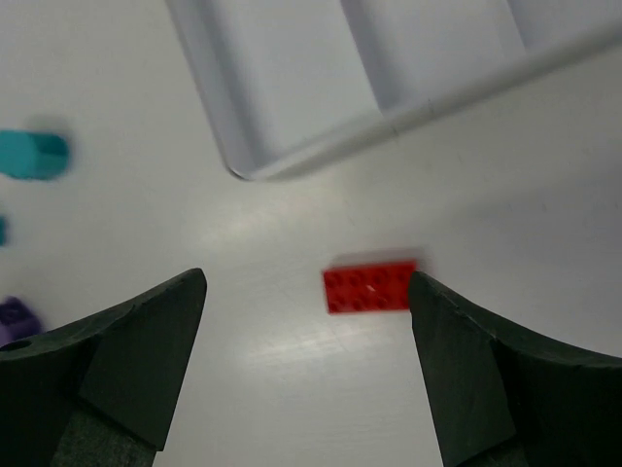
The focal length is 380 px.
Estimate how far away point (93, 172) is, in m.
0.340
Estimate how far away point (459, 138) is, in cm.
24.5
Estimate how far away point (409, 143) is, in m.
0.255
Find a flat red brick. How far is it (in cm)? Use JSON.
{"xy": [369, 287], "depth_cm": 25.7}
